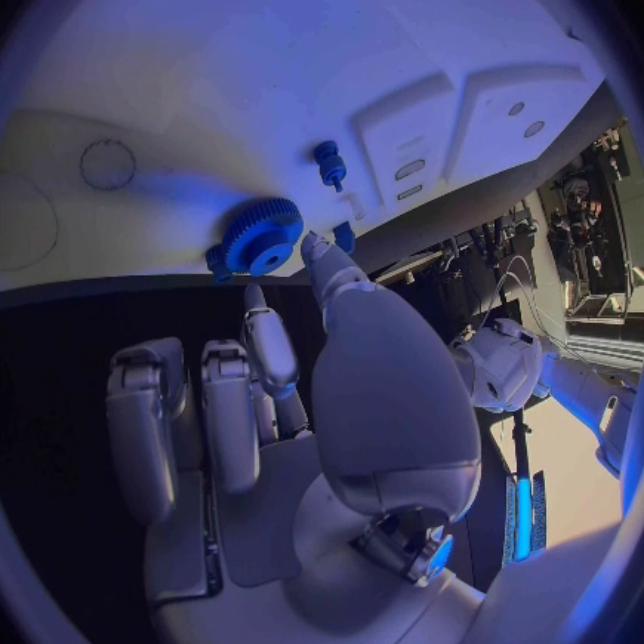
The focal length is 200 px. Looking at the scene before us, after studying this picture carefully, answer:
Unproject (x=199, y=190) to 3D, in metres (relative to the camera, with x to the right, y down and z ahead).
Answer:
(-0.060, -0.053, 0.079)

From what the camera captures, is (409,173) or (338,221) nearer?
(409,173)

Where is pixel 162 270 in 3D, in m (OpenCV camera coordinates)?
(-0.124, -0.033, 0.123)

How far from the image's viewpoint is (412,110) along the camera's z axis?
6.8 centimetres

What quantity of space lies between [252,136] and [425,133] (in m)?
0.09

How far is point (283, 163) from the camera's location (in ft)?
0.30

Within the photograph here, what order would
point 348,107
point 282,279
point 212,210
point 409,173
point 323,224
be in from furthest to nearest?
point 282,279, point 323,224, point 409,173, point 212,210, point 348,107

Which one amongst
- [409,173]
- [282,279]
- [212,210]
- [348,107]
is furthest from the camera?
[282,279]

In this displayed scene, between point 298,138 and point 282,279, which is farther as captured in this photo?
point 282,279

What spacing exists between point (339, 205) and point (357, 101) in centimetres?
9.0

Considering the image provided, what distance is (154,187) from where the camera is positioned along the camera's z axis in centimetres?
6.1

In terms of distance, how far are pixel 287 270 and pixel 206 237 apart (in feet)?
0.52

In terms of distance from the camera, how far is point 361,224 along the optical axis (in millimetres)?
213

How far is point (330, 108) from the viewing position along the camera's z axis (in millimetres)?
67

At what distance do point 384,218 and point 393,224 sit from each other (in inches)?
1.80

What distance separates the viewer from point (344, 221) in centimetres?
19.0

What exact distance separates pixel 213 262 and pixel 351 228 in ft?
0.48

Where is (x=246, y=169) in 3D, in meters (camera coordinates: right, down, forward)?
(-0.037, -0.060, 0.083)

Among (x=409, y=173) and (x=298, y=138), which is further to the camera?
(x=409, y=173)

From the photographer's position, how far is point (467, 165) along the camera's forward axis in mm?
126

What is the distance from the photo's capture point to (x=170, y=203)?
7.6 cm

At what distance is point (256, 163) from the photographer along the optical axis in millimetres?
82
